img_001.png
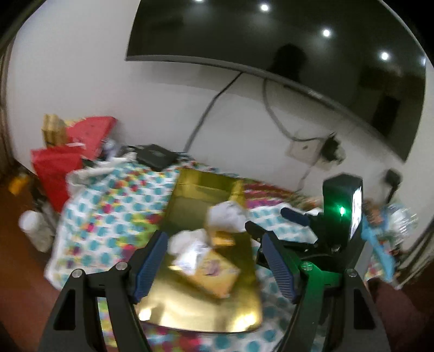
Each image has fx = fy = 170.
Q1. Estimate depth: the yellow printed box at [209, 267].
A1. Approximately 21 centimetres.

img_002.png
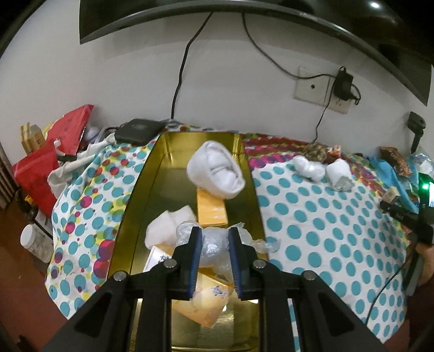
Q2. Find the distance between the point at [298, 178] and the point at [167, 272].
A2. Approximately 30 centimetres.

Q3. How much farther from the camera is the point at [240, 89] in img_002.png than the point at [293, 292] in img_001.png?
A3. 29 centimetres.

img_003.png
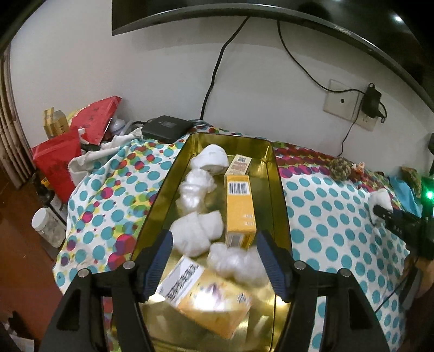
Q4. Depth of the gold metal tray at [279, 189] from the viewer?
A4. Approximately 21 centimetres.

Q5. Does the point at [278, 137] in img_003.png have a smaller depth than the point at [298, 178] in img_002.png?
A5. No.

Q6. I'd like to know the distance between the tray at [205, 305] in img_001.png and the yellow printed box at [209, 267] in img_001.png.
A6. Approximately 7 centimetres.

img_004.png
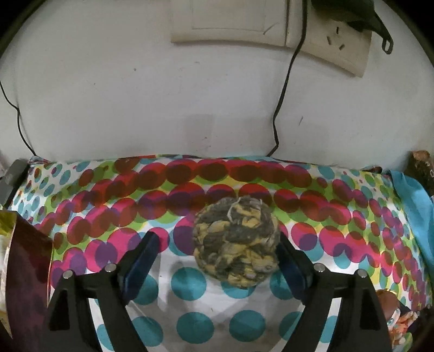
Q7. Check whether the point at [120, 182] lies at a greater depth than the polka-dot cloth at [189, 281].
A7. Yes.

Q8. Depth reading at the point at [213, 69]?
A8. Approximately 11 centimetres.

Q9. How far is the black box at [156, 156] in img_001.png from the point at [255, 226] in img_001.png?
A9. Approximately 37 centimetres.

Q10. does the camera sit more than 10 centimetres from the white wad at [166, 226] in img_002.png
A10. Yes.

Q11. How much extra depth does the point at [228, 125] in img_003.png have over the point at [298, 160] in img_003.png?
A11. Approximately 8 centimetres.

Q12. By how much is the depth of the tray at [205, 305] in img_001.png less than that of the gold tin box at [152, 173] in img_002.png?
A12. 6 centimetres.

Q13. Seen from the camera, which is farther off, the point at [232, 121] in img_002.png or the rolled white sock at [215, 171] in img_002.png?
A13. The point at [232, 121] in img_002.png.

